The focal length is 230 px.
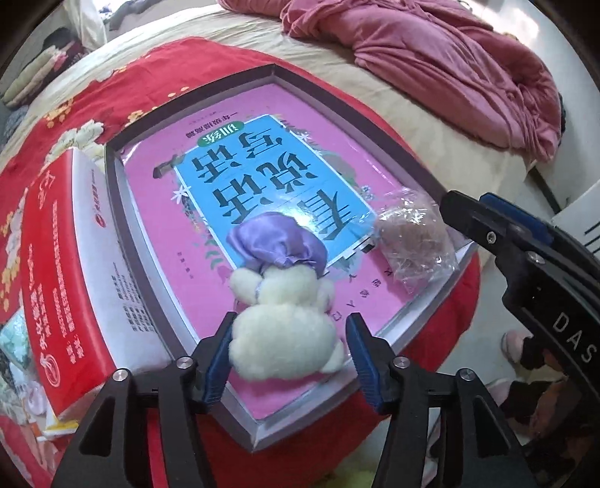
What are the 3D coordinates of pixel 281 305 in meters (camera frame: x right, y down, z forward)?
(-0.007, 0.024, 0.113)

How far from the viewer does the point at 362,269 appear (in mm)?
161

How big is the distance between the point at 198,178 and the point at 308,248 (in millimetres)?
120

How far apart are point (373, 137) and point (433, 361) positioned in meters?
0.206

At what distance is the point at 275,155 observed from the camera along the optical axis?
0.191 meters

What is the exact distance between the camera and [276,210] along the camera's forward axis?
0.172 m

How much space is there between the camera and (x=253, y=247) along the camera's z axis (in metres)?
0.124

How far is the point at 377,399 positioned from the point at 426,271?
10.7 cm

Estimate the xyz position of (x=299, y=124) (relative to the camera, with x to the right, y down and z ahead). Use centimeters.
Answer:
(0.4, -13.6, 21.0)

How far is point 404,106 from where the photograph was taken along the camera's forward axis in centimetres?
25.9

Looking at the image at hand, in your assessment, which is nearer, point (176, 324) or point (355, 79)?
point (176, 324)

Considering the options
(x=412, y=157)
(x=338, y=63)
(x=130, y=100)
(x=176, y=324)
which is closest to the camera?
(x=176, y=324)

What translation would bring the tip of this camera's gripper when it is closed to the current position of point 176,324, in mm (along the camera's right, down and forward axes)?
(-78, 9, 3)

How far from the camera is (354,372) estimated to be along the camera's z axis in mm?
122

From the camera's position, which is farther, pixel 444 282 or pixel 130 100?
pixel 130 100

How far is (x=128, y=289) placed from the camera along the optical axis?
0.106m

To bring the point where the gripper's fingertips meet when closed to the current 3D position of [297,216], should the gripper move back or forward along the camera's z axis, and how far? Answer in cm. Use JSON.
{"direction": "forward", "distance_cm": 4.1}

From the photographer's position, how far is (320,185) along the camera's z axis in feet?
0.600

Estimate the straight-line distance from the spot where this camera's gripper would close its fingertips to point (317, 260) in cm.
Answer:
3.5

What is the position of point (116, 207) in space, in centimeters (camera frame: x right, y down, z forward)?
(-14.5, -4.0, 14.3)

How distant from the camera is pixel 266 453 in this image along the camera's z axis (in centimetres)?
11.0

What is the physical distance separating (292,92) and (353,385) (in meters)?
0.295

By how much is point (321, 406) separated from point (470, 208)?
0.127 meters

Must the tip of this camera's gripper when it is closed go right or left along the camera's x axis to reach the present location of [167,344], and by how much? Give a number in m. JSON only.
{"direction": "left", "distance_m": 0.073}

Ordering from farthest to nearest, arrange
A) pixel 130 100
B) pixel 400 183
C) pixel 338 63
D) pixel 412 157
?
pixel 338 63 > pixel 130 100 > pixel 400 183 > pixel 412 157

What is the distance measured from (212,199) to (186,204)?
0.023 meters
